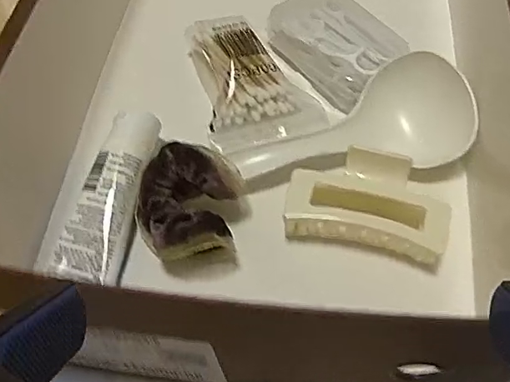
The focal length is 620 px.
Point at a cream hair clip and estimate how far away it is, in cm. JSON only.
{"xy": [370, 218], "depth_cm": 31.4}
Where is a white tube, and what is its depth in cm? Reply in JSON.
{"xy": [98, 201], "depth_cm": 32.1}
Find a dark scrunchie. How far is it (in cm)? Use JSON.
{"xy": [182, 205], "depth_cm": 32.7}
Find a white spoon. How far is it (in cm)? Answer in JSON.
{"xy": [403, 113], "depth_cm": 36.6}
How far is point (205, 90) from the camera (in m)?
0.395
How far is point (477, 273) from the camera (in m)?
0.314
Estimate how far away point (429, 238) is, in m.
0.311
